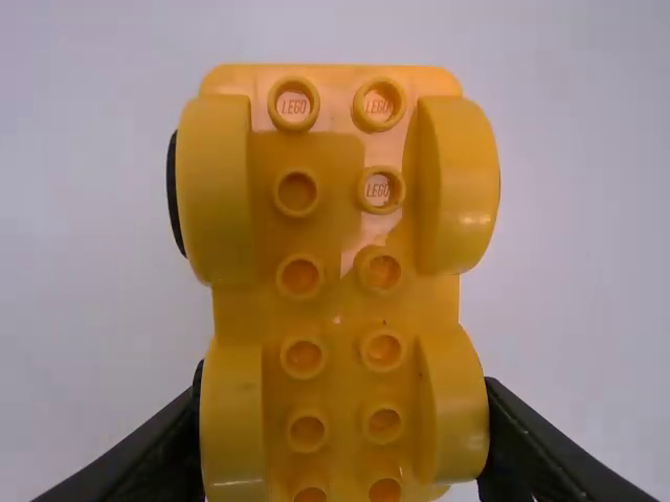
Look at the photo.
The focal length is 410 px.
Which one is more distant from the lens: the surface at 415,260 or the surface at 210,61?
That's the surface at 210,61.
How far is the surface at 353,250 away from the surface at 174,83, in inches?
The distance is about 7.3 inches.
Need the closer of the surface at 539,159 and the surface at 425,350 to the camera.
The closer one is the surface at 425,350.
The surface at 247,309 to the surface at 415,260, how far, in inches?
I get 1.4 inches.
